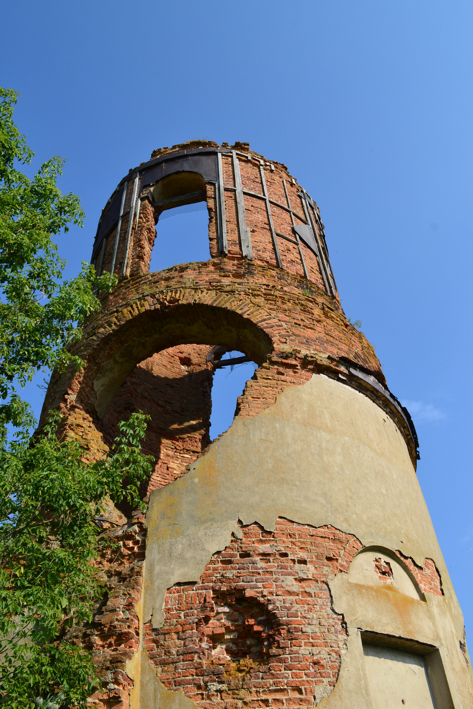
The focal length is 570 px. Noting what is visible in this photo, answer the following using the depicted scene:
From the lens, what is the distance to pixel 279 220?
10.4m

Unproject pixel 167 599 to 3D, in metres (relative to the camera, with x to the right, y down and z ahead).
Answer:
(-0.64, 2.30, 5.38)

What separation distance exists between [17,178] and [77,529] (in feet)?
13.6

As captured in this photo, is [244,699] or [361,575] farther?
[361,575]

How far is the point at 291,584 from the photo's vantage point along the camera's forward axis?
534 cm

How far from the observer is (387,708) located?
17.0ft

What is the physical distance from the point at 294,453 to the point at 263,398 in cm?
79

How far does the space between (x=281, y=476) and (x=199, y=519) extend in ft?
3.17

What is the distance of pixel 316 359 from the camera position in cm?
745

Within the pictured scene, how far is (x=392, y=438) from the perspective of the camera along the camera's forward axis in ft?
25.4

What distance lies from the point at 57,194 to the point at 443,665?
22.2ft

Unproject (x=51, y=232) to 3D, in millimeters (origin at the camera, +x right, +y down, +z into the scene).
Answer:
(-2254, -1492, 7008)

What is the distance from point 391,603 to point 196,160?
27.8 ft

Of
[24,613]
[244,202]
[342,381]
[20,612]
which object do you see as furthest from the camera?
[244,202]

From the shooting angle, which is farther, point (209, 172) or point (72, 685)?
point (209, 172)

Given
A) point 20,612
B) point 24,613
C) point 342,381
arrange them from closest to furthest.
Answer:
point 20,612 → point 24,613 → point 342,381

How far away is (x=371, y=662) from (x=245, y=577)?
4.74 feet

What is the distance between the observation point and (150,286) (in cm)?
862

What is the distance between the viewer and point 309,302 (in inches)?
335

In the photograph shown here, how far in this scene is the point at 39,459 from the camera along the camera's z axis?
17.4 ft

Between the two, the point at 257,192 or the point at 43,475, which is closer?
the point at 43,475

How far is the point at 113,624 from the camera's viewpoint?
5.25 m

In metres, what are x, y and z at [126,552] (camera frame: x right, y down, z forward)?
(-1.13, 2.03, 5.86)
